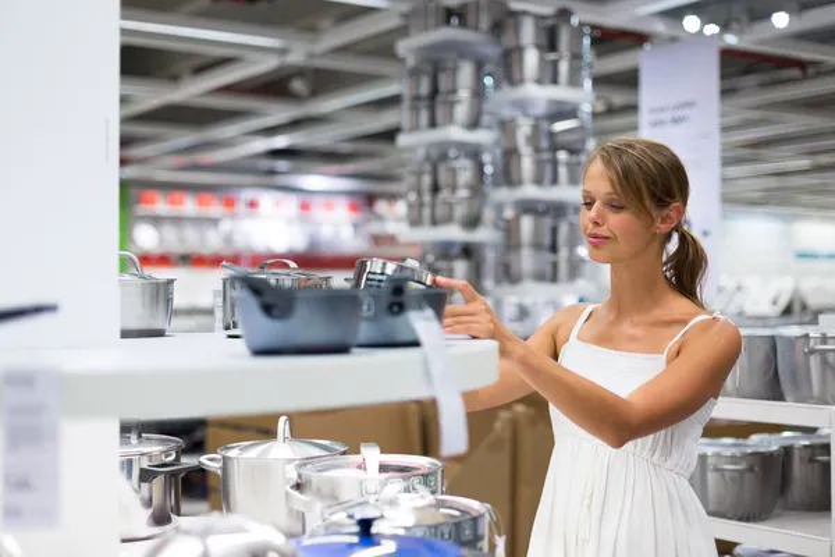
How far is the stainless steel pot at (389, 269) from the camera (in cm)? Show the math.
Opposite edges: (352, 277), (432, 274)
Actual span ~ 11.1 cm
Span in the image = sqrt((432 - 352)**2 + (277 - 274)**2) = 80 px
Focal length ~ 1040 px
Distance from the camera = focal length * actual span / span in the image = 1040 * 11.1 / 80 = 144.3 cm
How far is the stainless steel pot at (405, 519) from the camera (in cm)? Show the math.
Opposite edges: (310, 530), (504, 551)
Actual span ~ 25.1 cm
Span in the image = sqrt((504 - 310)**2 + (551 - 530)**2) = 195 px
Distance from the camera = focal length * actual span / span in the image = 1040 * 25.1 / 195 = 133.9 cm
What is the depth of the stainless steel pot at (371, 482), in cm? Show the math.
Opposite edges: (288, 506), (442, 462)
Actual span ~ 23.9 cm
Span in the image = sqrt((442 - 288)**2 + (506 - 462)**2) = 160 px
Distance from the camera = focal length * actual span / span in the image = 1040 * 23.9 / 160 = 155.3 cm
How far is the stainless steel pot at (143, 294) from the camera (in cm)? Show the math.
Opposite edges: (128, 251), (130, 338)
Actual span ~ 14.4 cm
Span in the image = sqrt((130 - 128)**2 + (338 - 251)**2) = 87 px
Distance from the camera = focal length * actual span / span in the image = 1040 * 14.4 / 87 = 172.1 cm
